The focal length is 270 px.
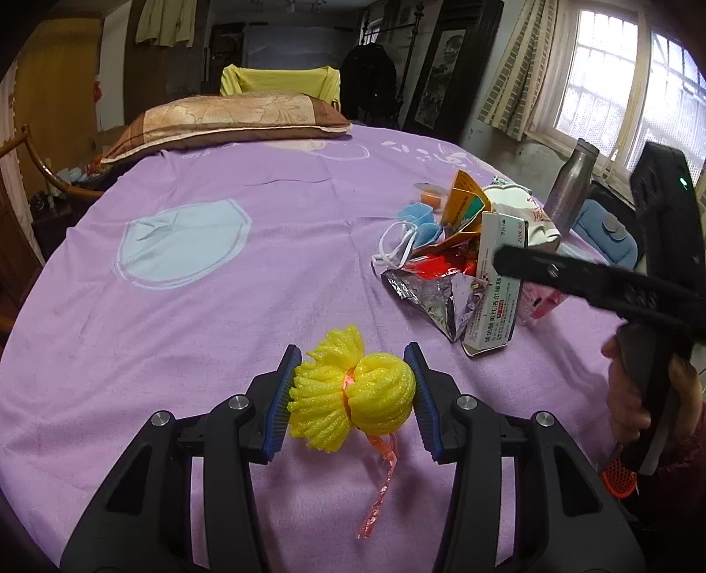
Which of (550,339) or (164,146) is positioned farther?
(164,146)

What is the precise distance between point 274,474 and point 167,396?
0.081m

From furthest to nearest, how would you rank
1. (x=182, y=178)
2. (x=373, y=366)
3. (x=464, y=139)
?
1. (x=464, y=139)
2. (x=182, y=178)
3. (x=373, y=366)

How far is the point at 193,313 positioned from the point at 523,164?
1739mm

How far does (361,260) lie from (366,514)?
21.0 cm

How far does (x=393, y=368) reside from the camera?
0.324 feet

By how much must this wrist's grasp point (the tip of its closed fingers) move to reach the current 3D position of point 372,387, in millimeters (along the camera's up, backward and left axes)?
(-3, 39, -7)

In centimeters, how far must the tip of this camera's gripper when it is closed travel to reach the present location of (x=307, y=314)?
7.7

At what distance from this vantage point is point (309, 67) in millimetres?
3612

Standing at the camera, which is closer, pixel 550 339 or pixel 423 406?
pixel 423 406

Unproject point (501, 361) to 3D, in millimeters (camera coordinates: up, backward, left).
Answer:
(-65, -195, -121)

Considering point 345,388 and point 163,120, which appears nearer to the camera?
point 345,388

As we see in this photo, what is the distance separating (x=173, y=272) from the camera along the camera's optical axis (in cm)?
20.4

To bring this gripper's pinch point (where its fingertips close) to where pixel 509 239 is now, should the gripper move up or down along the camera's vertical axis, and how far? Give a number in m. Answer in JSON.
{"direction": "up", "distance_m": 0.065}

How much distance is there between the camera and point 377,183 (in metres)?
0.424

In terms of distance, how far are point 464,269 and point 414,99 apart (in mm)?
2357

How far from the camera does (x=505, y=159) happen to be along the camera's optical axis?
1.408m

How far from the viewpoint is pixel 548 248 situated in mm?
202

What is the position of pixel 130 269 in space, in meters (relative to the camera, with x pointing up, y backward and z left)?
(0.012, -0.193, 0.211)

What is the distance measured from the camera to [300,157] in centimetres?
47.5

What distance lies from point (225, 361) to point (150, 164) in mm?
456

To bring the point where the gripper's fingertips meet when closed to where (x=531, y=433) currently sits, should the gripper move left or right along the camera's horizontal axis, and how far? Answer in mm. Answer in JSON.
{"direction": "right", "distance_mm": 52}

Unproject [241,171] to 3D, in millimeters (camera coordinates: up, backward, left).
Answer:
(179, -387, 182)

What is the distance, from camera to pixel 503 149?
1410 mm

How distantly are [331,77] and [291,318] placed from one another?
1.344 m

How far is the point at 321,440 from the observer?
0.287 feet

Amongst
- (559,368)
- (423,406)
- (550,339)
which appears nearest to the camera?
(423,406)
